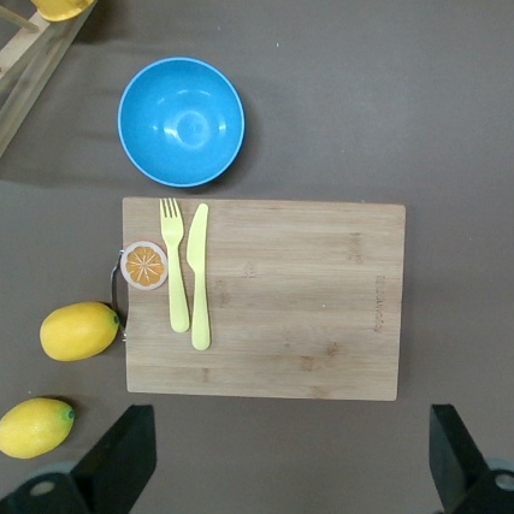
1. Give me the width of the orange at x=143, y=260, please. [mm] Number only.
54
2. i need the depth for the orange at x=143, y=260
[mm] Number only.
543
